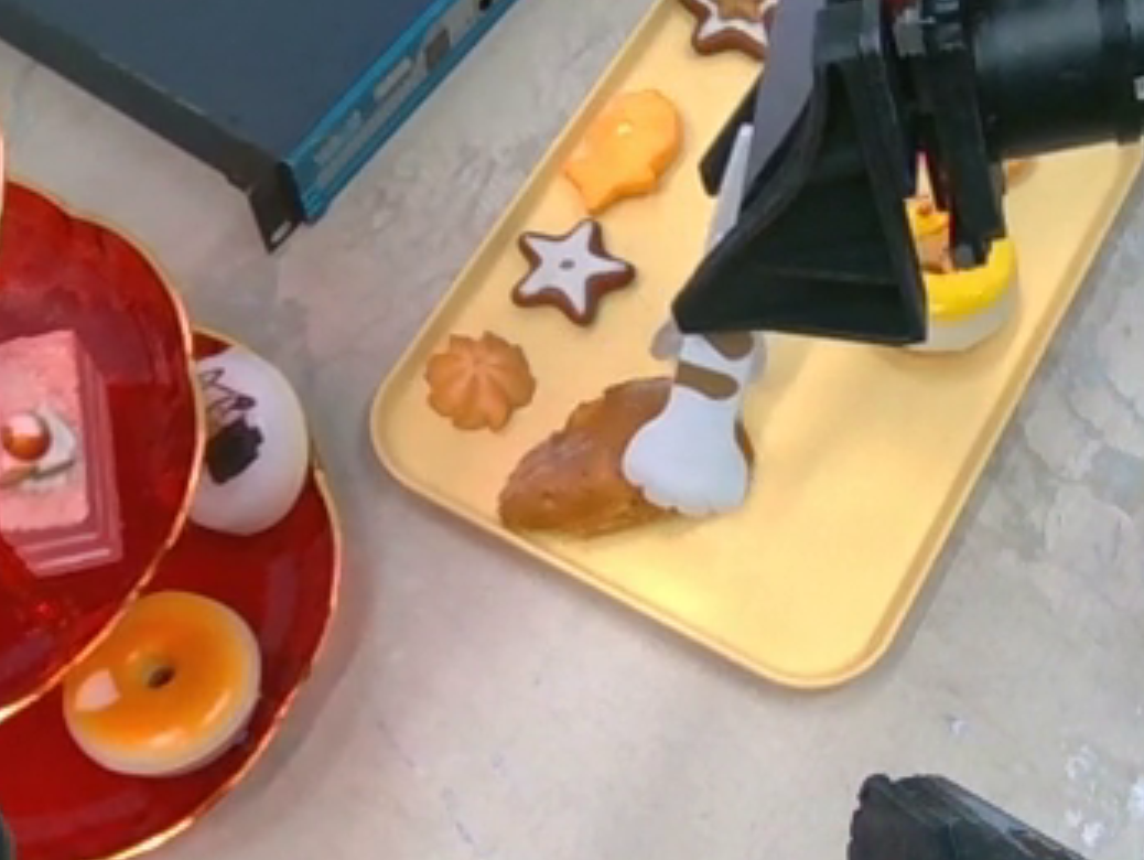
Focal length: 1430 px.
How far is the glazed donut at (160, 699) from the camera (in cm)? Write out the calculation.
Real size ≈ 6.9 cm
Edge pixels: (98, 761), (240, 619)
Apparent size = √((240 - 98)² + (761 - 619)²) = 201 px
Distance from the camera = focal length × real size / apparent size = 1430 × 6.9 / 201 = 49.1 cm
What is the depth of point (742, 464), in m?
0.523
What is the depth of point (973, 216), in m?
0.396
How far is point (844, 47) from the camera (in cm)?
34.9
